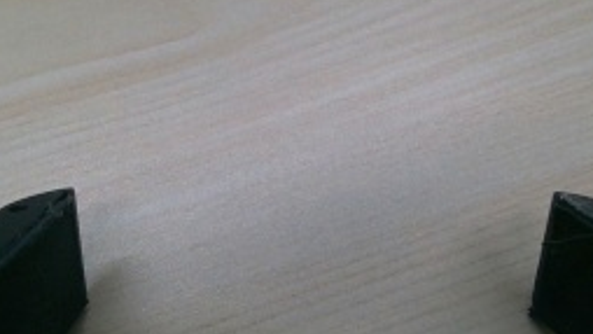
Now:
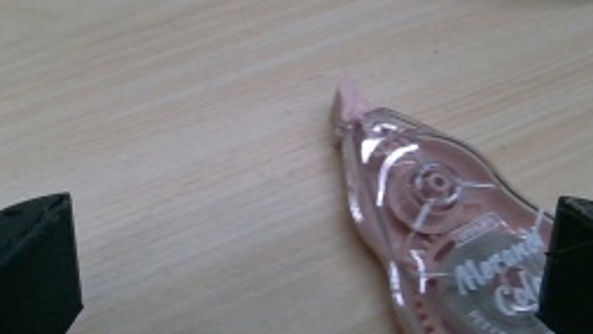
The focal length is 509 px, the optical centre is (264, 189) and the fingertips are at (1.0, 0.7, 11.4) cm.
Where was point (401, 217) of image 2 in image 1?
out of view
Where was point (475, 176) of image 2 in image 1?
out of view
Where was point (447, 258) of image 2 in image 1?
out of view
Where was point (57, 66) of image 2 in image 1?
[460, 17]
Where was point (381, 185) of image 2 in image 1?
out of view
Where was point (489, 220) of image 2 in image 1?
out of view
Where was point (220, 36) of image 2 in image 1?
out of view
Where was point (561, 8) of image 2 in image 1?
out of view
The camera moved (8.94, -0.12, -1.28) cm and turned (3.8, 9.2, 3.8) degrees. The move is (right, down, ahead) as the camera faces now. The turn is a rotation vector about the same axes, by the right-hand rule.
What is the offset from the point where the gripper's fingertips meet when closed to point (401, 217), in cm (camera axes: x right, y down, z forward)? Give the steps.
In image 1: out of view, so can't triangulate
Depth ≈ 12.7 cm
Right of the camera = (x − centre x) × depth ÷ focal length = (401 − 264) × 12.7 ÷ 509 = 3.4 cm
Down from the camera = (y − centre y) × depth ÷ focal length = (217 − 189) × 12.7 ÷ 509 = 0.7 cm
From the fingertips = (right, down, depth) − fingertips = (3.4, 0.7, 12.7) − (1.0, 0.7, 11.4) = (2.4, 0.0, 1.3) cm
If I closed now, would that point be between the fingertips? maybe
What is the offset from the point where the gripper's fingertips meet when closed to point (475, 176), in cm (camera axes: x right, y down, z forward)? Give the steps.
In image 1: out of view, so can't triangulate
Depth ≈ 13.3 cm
Right of the camera = (x − centre x) × depth ÷ focal length = (475 − 264) × 13.3 ÷ 509 = 5.5 cm
Down from the camera = (y − centre y) × depth ÷ focal length = (176 − 189) × 13.3 ÷ 509 = -0.3 cm
From the fingertips = (right, down, depth) − fingertips = (5.5, -0.3, 13.3) − (1.0, 0.7, 11.4) = (4.5, -1.0, 1.9) cm
If I closed now, would that point be between the fingertips? no
